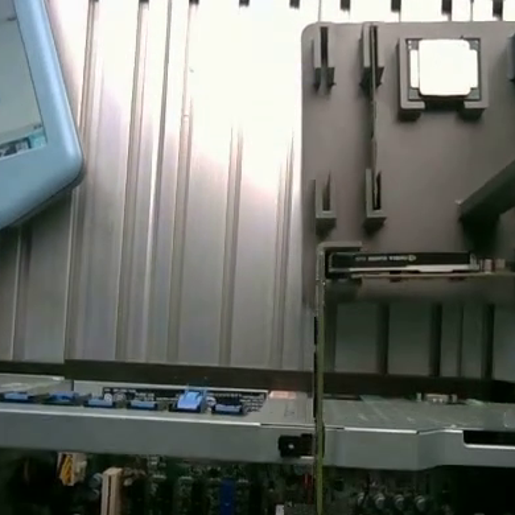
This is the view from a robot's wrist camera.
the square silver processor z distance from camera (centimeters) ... 38.2
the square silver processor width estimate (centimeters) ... 5.1
